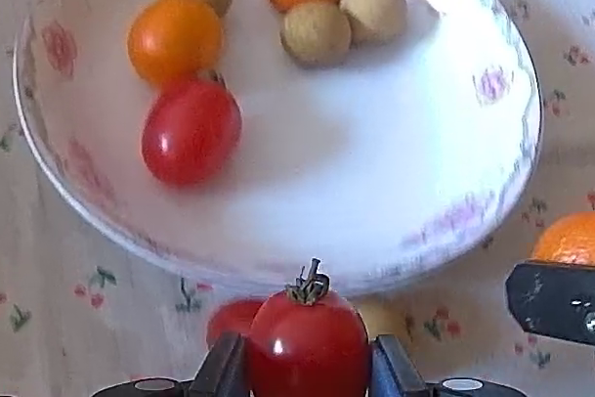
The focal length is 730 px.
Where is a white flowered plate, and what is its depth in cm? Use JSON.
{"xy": [383, 164], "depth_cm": 26.6}
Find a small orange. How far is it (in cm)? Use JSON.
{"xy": [177, 36], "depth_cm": 24.7}
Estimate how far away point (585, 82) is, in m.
0.318
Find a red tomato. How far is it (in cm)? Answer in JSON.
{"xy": [307, 359], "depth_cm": 14.3}
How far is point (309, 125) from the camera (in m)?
0.271
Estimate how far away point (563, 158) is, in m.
0.290
